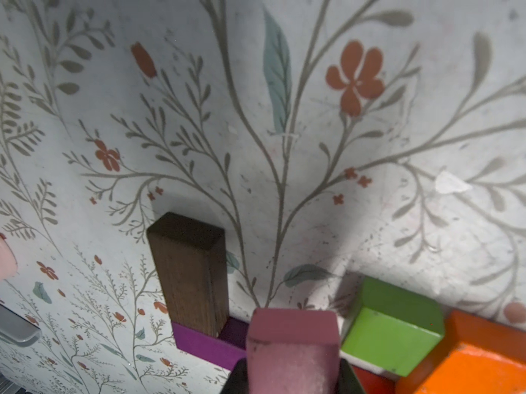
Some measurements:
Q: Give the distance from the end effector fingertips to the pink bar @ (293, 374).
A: 0.020 metres.
